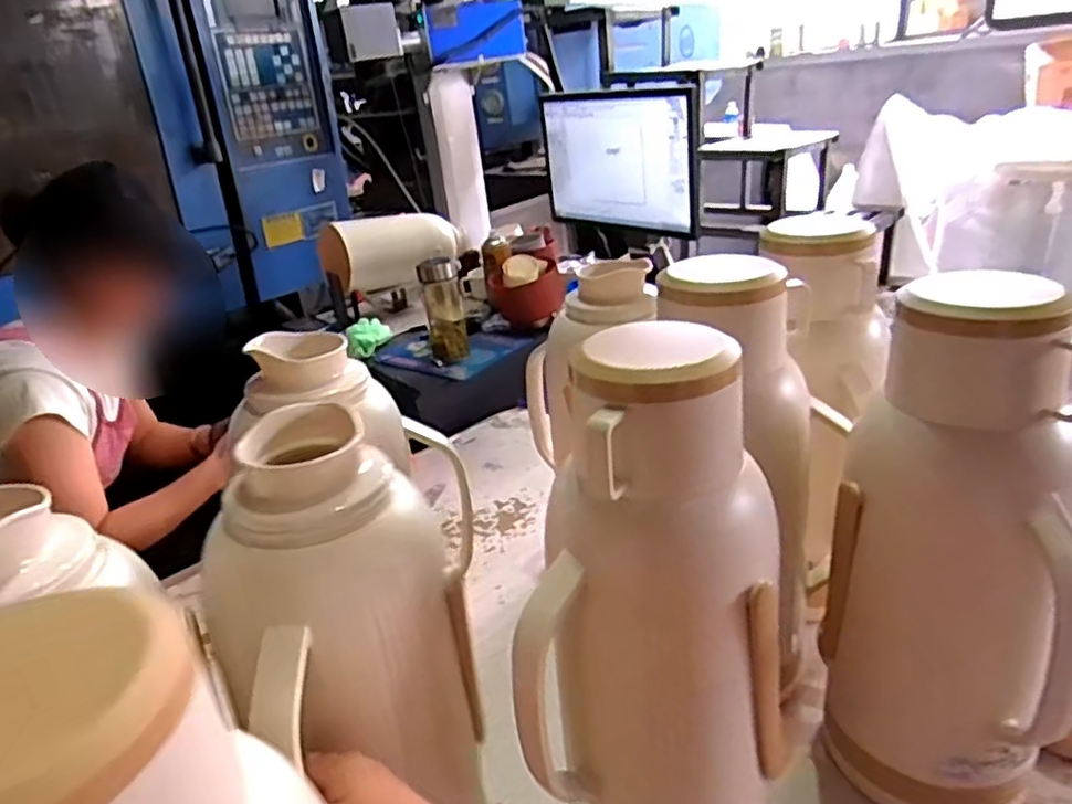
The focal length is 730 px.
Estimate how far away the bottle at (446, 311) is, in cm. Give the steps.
Edges: (436, 256), (450, 364)
Real size ≈ 20.6 cm
Size in the image = √((450 - 436)² + (364 - 256)²) = 109 px
Distance = focal length × real size / size in the image = 730 × 20.6 / 109 = 138.0 cm
